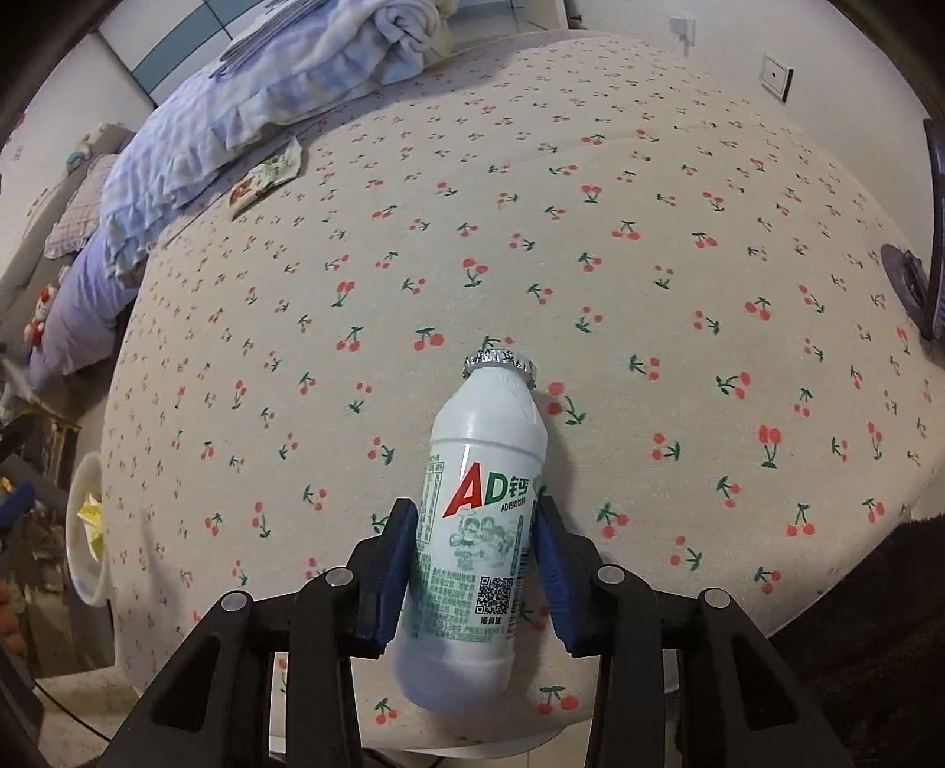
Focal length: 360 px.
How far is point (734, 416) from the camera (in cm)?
11.8
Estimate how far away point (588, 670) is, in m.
0.101
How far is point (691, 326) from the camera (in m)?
0.133
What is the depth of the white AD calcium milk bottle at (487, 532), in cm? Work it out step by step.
Physical size ≈ 3.3 cm
Endpoints: (419, 521), (529, 539)
Size in pixels = √((529 − 419)² + (539 − 521)²) = 111 px
Depth = focal length × physical size / size in pixels = 360 × 3.3 / 111 = 10.7 cm
